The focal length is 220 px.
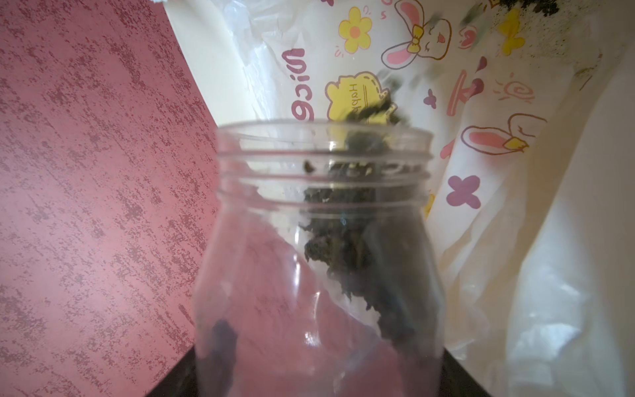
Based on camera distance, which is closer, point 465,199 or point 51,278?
point 465,199

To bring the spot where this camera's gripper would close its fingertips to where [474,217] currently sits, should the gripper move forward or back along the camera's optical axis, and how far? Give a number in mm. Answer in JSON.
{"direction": "forward", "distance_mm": 35}

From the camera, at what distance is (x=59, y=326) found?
0.321m

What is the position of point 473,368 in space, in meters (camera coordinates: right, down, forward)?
(0.065, 0.066, 0.091)

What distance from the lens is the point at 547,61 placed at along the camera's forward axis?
0.183m

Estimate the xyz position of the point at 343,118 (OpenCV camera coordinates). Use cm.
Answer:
(2.7, -7.0, 21.1)

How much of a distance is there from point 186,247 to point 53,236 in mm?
168

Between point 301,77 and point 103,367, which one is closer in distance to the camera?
point 301,77

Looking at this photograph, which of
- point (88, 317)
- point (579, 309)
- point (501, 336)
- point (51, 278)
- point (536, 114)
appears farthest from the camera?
point (88, 317)

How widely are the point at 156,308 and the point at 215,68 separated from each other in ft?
1.278

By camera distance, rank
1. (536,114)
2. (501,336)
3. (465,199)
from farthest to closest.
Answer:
(536,114)
(465,199)
(501,336)

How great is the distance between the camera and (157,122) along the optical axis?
1.224ft

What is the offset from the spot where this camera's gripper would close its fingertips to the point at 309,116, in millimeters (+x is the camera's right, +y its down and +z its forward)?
(-6, -118, 107)

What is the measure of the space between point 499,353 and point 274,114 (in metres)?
0.193

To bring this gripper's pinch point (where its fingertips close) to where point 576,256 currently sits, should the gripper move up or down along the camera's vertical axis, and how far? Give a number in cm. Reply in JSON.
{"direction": "up", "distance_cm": 3.3}

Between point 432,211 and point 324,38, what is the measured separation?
177 mm

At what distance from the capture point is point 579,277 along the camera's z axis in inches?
2.65

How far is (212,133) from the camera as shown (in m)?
0.416

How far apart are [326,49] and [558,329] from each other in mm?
231

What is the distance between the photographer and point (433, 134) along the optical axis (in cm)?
19.2

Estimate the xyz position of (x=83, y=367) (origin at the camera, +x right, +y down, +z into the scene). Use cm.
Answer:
(-34.9, 24.2, 33.6)

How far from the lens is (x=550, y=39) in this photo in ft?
0.619

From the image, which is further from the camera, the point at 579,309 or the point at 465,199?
the point at 465,199

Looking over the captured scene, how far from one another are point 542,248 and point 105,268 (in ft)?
1.616

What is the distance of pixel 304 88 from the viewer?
8.03 inches

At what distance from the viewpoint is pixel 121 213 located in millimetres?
352

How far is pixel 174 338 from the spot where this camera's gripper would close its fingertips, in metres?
0.430
